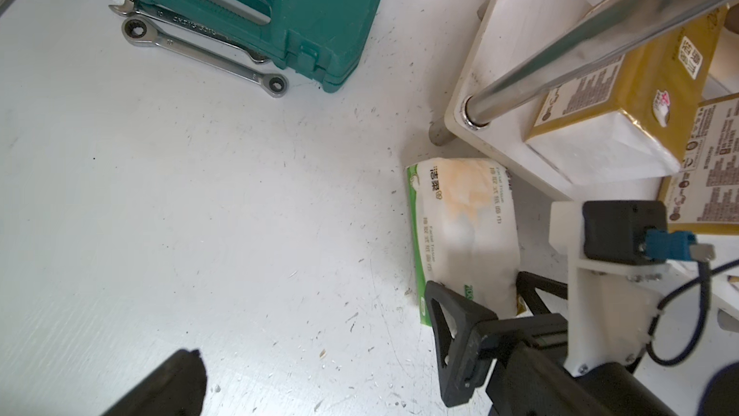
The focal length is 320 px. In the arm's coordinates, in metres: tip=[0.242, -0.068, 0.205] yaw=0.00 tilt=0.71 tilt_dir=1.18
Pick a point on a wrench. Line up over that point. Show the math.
Wrench: pixel (142, 33)
Spot straight below the gripper: (285, 287)
Gap right in the picture ≈ -0.127 m
Gap up in the picture ≈ 0.201 m
Picture right, in the arm's axes = (cos(yaw), sin(yaw)) = (cos(0.00), sin(0.00)) = (1.000, 0.000)
Picture up, in the arm's axes = (-sin(yaw), cos(yaw)) = (0.000, 1.000)
Move = gap right * picture right + gap up * picture up = -0.127 * (1.000, 0.000) + 0.201 * (0.000, 1.000) = (-0.127, 0.201) m
New position = tip + move = (0.242, -0.068) + (-0.127, 0.201) = (0.115, 0.133) m
Length of the move = sqrt((-0.127)^2 + 0.201^2) = 0.238 m
Lined up already (within 0.02 m)? 0.238 >= 0.02, so no
